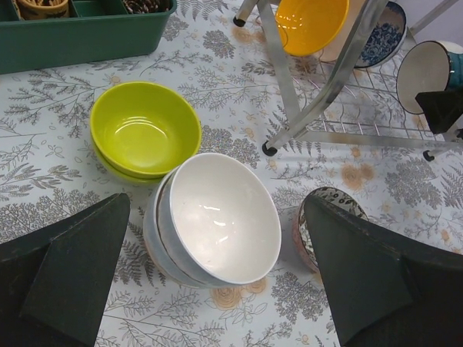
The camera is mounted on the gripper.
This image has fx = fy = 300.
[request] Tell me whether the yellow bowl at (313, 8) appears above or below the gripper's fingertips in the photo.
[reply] above
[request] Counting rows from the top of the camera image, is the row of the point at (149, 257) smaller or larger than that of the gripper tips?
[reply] larger
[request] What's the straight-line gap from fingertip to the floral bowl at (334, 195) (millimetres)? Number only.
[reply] 299
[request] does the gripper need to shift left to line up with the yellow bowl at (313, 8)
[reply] no
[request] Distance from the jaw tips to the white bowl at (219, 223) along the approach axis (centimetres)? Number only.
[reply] 6.9
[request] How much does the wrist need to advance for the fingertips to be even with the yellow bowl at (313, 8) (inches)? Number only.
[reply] 16.3
